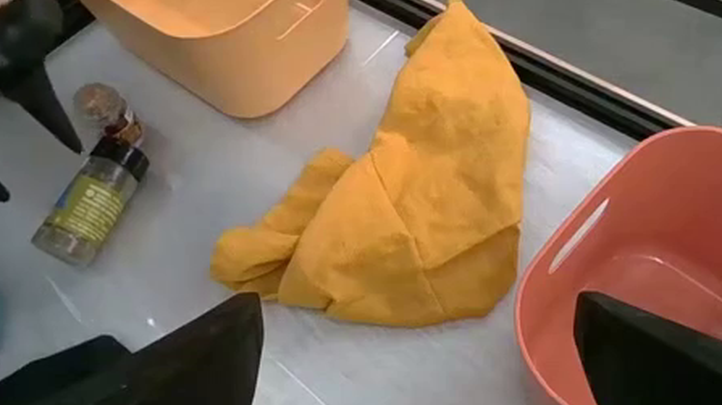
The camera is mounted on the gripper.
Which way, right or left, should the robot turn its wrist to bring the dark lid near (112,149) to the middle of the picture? left
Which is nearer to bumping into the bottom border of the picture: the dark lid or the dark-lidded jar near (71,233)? the dark-lidded jar
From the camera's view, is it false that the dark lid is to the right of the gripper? yes
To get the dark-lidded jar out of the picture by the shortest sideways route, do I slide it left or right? left
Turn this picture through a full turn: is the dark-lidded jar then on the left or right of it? left
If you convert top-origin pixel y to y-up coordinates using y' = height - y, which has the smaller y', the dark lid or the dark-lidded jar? the dark-lidded jar
